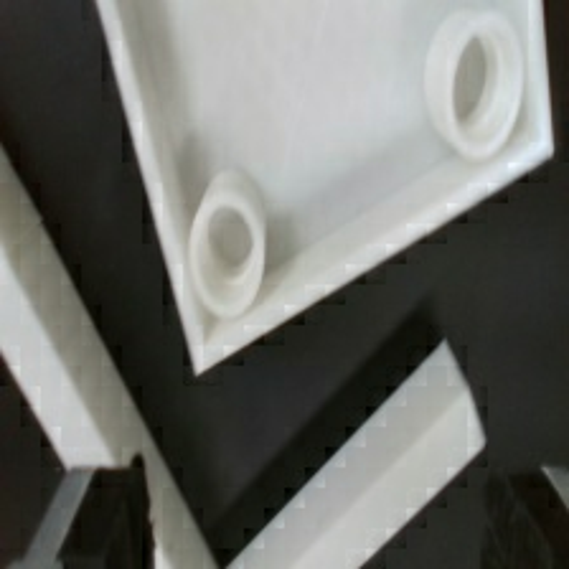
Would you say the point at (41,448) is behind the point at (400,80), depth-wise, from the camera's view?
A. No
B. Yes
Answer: B
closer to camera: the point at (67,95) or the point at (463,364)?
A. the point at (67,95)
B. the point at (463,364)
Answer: A
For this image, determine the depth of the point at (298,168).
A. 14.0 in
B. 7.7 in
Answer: B
